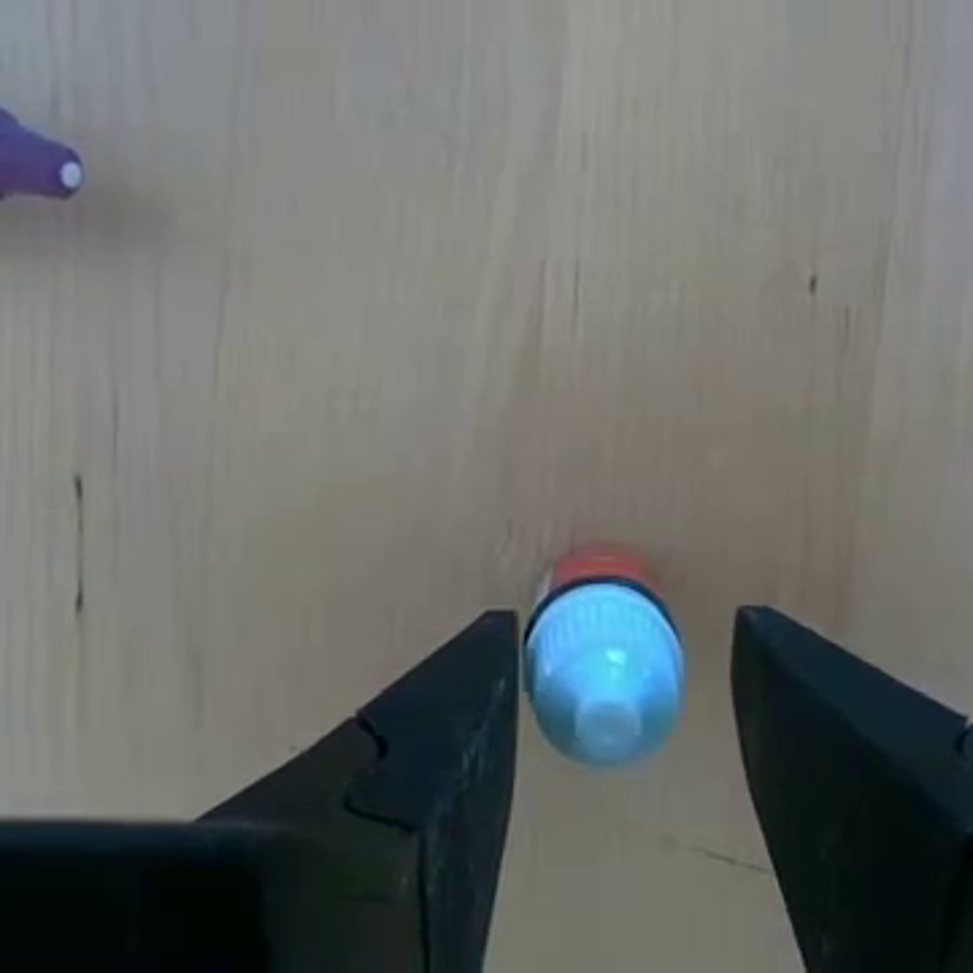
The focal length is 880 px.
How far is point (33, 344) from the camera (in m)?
0.13
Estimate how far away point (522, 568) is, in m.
0.13
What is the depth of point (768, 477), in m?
0.12
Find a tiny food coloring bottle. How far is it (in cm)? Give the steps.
Location: (601, 671)
Edge pixels: (525, 658), (685, 658)
Size in the image = 685 − 525 = 160 px
Actual size ≈ 1.7 cm
Distance from the camera = focal length × actual size ÷ size in the image = 880 × 1.7 ÷ 160 = 9.3 cm
